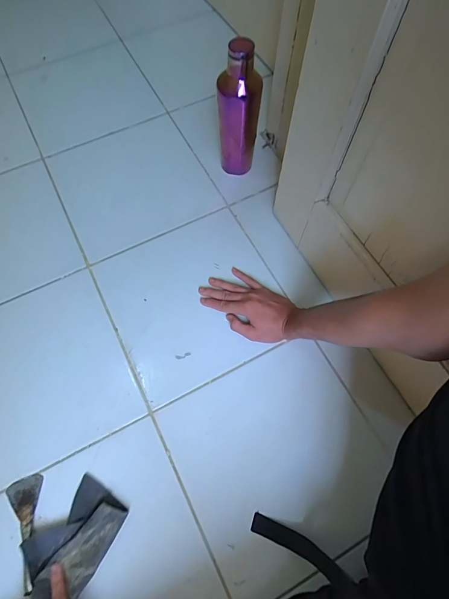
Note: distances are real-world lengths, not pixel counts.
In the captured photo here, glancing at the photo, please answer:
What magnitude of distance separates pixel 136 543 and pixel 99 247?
0.596 m

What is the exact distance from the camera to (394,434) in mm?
557

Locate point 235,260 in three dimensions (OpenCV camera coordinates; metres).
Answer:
(0.021, -0.074, 0.676)

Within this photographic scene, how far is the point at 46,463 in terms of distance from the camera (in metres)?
0.543

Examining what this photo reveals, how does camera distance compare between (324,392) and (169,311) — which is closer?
(324,392)

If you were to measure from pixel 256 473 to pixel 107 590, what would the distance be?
0.825 ft

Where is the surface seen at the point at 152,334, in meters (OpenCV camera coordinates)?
(-0.126, 0.061, 0.621)

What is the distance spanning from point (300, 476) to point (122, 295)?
422 millimetres

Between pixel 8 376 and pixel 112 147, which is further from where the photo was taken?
pixel 112 147

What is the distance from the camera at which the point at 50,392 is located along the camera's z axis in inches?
23.24

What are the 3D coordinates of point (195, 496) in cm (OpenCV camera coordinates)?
(-4.3, 29.2, 52.7)

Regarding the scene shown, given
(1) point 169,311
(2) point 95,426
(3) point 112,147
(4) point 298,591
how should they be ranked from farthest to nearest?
(3) point 112,147 → (1) point 169,311 → (2) point 95,426 → (4) point 298,591

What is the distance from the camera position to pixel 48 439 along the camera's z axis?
559mm

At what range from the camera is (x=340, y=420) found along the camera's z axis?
568mm

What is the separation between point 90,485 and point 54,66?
98.9 cm

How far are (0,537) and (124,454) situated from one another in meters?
0.197

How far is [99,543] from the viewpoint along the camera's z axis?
19.11 inches

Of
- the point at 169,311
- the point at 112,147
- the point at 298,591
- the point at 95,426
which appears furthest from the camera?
the point at 112,147

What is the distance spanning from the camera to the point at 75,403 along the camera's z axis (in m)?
0.583

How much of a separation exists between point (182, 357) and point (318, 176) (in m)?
0.361

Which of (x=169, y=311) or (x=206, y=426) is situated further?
(x=169, y=311)

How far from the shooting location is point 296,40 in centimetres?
59.5

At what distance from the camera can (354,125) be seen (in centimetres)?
42.2
